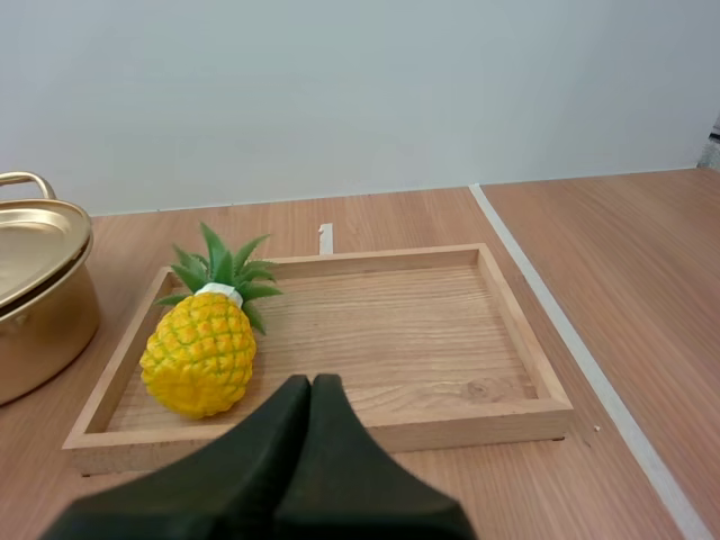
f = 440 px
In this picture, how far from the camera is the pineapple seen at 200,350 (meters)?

0.217 meters

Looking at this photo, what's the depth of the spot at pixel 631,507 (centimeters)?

20.2 centimeters

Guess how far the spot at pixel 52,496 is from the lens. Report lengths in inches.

8.8 inches

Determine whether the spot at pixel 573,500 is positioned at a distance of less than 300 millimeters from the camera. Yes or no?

Yes

